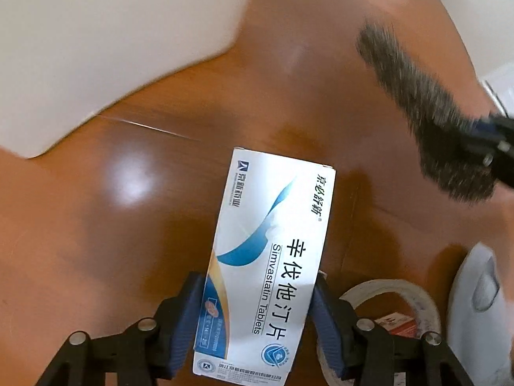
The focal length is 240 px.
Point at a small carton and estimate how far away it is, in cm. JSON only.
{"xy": [271, 231], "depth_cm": 10.4}
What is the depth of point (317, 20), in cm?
17.8
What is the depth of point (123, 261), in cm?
11.8
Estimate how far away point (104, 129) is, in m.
0.12
